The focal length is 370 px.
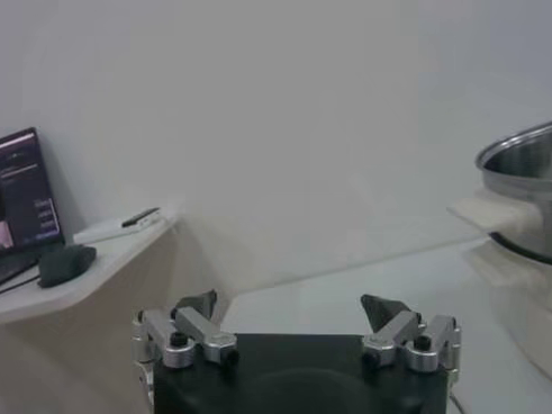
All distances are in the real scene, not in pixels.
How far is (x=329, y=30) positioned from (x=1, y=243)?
81.6 centimetres

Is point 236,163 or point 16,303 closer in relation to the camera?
point 16,303

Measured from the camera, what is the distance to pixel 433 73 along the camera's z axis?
647 mm

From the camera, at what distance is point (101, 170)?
782mm

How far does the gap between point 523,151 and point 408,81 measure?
27.8cm

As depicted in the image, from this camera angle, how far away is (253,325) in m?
0.662

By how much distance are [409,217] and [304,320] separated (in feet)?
0.934

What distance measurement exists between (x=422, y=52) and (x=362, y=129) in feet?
0.538

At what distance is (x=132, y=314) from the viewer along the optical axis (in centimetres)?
86.2

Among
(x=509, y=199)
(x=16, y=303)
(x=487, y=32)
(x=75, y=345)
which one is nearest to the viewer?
(x=509, y=199)

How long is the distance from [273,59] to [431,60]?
0.278m

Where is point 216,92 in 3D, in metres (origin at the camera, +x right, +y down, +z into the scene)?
(-0.114, -0.219, 0.711)

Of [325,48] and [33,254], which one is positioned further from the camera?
[33,254]

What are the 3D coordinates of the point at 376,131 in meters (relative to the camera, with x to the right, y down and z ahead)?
(0.185, -0.140, 0.685)

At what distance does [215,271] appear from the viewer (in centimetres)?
80.2

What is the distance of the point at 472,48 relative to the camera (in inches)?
24.75

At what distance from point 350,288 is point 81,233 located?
1.798ft

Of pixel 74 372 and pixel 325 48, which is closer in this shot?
pixel 325 48

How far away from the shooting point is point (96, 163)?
780mm

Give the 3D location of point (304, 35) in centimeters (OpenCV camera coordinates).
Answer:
(5.1, -30.7, 66.3)

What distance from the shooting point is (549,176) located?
437 millimetres

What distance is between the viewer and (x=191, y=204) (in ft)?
2.532

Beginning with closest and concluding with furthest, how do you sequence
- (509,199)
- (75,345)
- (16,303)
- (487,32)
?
(509,199)
(16,303)
(487,32)
(75,345)
